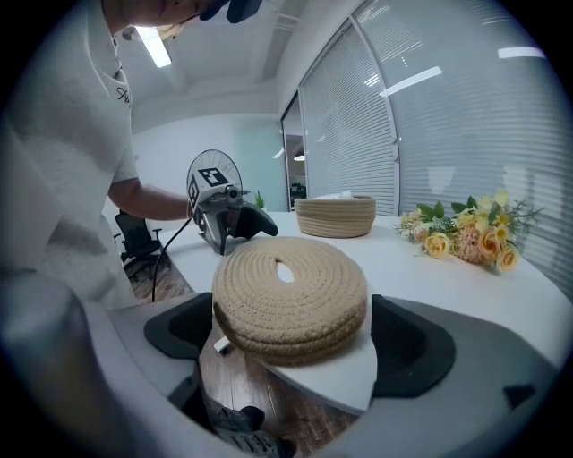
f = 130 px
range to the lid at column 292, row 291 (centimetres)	9.0
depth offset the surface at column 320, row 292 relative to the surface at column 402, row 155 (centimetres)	-42.2
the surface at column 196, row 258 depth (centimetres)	23.5
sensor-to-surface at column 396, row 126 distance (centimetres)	48.2
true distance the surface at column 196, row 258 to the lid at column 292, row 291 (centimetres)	23.5
